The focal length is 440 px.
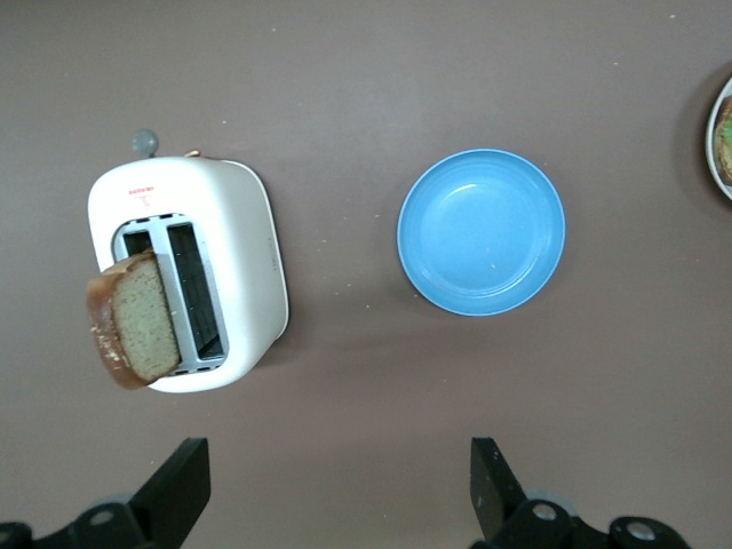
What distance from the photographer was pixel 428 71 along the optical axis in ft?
1.684

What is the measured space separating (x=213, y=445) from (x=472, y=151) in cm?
51.7

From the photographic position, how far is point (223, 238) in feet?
1.310

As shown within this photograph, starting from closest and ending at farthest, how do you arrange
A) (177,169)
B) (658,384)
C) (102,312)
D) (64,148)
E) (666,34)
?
(102,312), (177,169), (666,34), (64,148), (658,384)

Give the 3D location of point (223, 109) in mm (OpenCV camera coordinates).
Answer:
(-174, -203, 526)

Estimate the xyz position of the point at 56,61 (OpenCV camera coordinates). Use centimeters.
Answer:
(-37.0, -25.8, 51.9)

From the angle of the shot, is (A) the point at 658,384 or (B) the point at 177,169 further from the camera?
(A) the point at 658,384

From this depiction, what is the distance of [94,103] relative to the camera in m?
0.528

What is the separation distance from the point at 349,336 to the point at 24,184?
17.69 inches

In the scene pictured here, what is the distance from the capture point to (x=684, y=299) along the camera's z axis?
559 mm

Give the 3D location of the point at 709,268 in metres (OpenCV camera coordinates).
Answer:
(0.426, -0.014, 0.550)

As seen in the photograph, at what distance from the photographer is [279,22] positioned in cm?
50.6

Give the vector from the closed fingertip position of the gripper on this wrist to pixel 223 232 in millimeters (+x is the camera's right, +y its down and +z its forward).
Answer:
(-121, -104, 235)

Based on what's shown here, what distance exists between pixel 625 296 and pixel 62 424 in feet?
2.550

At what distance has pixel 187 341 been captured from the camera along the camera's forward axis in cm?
41.8

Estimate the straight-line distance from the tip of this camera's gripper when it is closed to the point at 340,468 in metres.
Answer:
0.496

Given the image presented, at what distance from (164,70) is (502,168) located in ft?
1.365

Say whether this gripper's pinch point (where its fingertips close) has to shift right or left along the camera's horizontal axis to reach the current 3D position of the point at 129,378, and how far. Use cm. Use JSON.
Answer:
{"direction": "left", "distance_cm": 18.2}

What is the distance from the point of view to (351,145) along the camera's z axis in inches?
20.93

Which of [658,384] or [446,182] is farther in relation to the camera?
[658,384]

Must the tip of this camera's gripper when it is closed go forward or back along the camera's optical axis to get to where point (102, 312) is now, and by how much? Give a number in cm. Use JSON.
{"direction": "forward", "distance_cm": 17.1}

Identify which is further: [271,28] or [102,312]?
[271,28]

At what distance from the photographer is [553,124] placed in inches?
20.55

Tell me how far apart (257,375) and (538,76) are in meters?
0.509

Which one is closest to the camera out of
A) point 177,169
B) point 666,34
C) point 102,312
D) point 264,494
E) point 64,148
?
point 102,312

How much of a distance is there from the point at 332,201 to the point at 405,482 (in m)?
0.398

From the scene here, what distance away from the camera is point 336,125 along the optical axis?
1.729 ft
